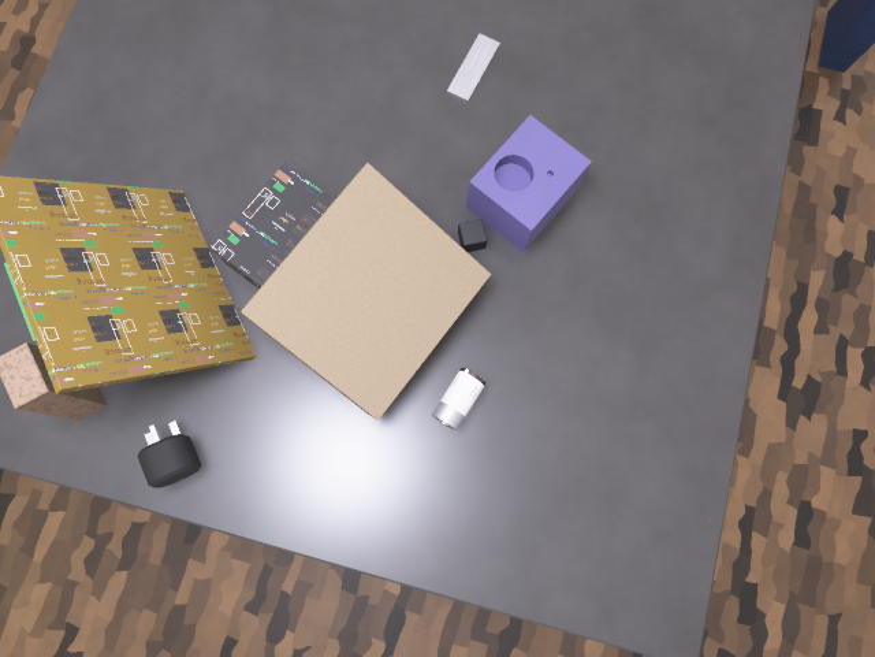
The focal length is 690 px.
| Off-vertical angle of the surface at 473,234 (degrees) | 89 degrees |
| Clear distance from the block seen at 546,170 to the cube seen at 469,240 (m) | 0.007 m |
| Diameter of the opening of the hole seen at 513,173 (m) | 0.035 m |
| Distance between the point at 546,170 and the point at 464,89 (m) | 0.140 m |
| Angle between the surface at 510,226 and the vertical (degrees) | 0 degrees |
